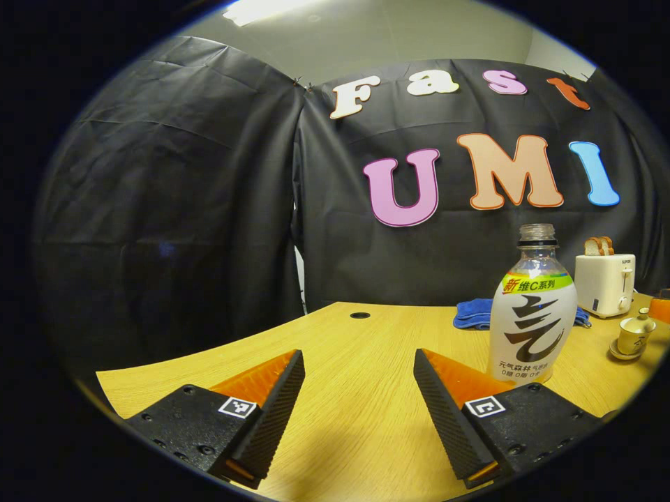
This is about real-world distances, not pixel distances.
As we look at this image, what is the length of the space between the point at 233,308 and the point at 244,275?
0.444ft

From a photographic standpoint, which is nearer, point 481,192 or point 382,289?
point 481,192

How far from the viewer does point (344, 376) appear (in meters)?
0.271

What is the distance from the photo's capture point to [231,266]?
690mm

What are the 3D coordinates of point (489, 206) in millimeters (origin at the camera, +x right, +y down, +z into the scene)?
(489, -170, 578)

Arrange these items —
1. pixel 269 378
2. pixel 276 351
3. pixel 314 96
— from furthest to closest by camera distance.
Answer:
pixel 314 96 → pixel 276 351 → pixel 269 378

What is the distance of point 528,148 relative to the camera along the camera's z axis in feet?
1.563

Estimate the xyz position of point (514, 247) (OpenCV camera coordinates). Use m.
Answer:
(0.579, -0.016, 0.554)

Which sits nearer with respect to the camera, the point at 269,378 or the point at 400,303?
the point at 269,378

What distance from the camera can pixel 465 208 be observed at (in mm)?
639

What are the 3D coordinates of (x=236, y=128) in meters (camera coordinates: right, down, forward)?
(-0.403, -0.537, 0.691)

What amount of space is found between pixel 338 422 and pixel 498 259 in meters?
0.705

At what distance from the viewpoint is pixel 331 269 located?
851mm

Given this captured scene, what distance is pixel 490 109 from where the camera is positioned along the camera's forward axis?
1.766 ft

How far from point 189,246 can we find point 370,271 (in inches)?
25.01

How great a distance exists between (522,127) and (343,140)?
0.780m

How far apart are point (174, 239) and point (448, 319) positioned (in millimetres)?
801

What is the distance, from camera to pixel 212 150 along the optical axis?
0.624 meters

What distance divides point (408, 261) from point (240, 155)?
76.9 centimetres

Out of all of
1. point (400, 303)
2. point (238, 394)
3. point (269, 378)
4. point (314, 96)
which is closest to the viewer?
point (238, 394)

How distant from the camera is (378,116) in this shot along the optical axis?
815 mm

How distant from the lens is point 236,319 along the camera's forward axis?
0.677m

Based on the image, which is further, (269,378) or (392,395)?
(392,395)
